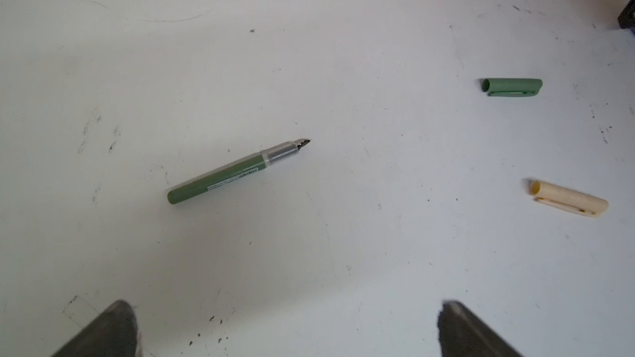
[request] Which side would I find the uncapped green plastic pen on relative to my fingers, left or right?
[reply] left
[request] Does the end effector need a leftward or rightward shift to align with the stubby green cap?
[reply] right
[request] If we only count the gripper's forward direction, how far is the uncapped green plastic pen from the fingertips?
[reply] 15.4 cm
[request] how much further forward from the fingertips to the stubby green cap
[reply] 23.1 cm
